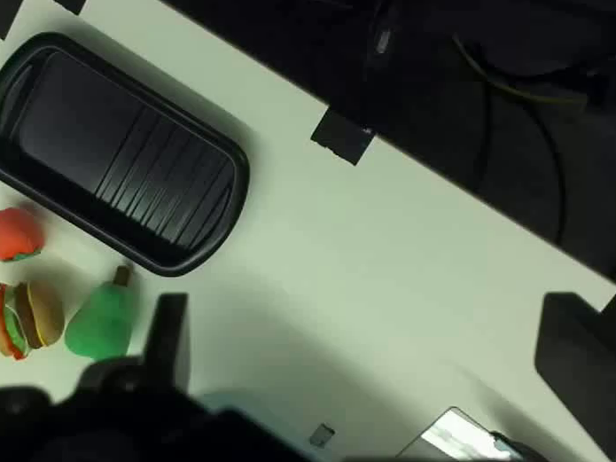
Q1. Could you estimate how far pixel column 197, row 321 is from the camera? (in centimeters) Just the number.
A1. 68.7

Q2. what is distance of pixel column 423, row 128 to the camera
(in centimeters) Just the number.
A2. 143.0

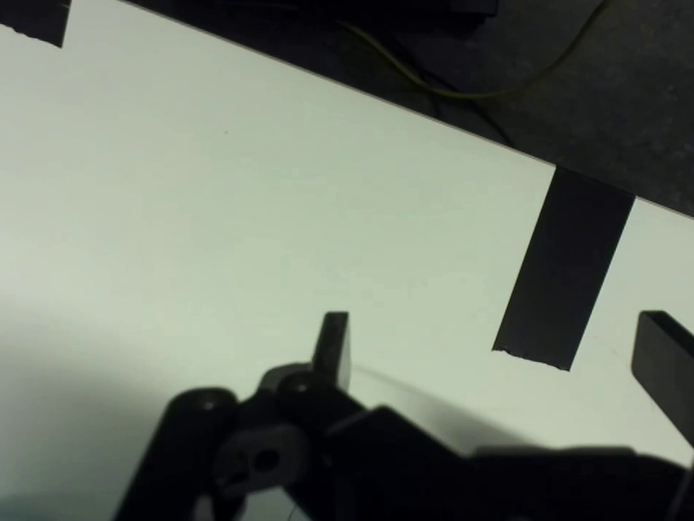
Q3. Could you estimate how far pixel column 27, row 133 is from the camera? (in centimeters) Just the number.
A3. 30.7

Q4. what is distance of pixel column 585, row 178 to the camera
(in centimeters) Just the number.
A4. 29.3

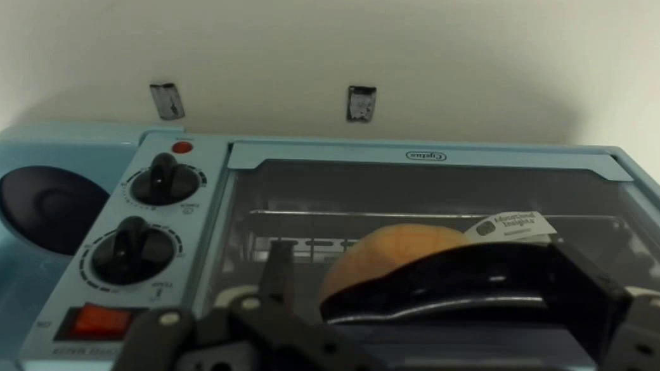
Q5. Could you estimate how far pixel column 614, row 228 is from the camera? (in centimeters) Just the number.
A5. 25.3

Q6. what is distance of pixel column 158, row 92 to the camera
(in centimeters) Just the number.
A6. 32.4

